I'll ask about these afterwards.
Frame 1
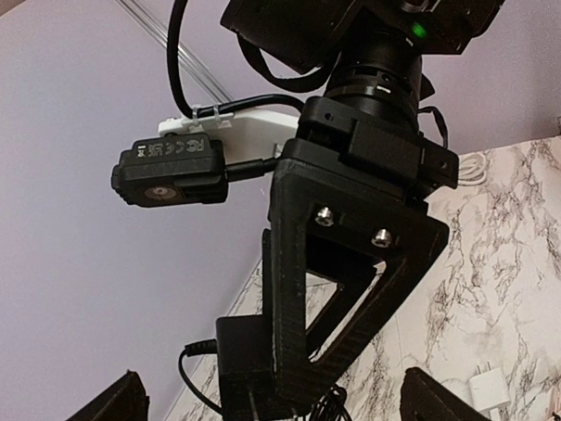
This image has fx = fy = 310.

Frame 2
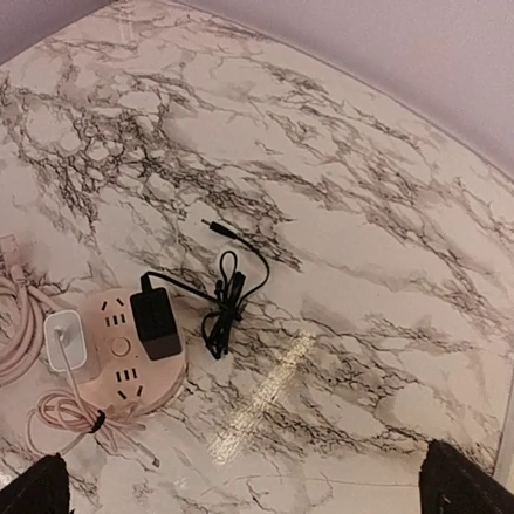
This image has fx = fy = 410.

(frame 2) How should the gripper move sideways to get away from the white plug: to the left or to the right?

Right.

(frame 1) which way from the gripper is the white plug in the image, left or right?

Right.

